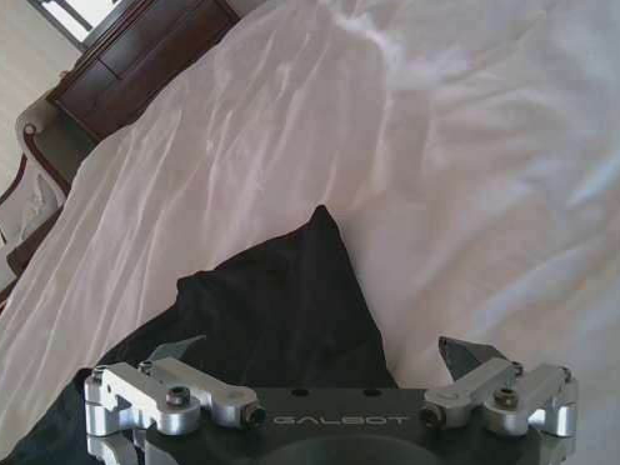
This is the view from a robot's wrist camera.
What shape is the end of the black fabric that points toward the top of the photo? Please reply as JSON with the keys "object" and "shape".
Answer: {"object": "end of the black fabric", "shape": "pointed corner, roughly triangular"}
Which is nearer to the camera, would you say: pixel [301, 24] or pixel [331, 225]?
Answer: Pixel [331, 225].
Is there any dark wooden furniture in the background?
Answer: Yes, at the upper left.
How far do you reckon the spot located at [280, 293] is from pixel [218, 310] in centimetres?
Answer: Estimated: 6.6cm.
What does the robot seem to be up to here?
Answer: Handling or folding black cloth on a bed
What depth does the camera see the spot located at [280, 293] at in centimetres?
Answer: About 38.1cm.
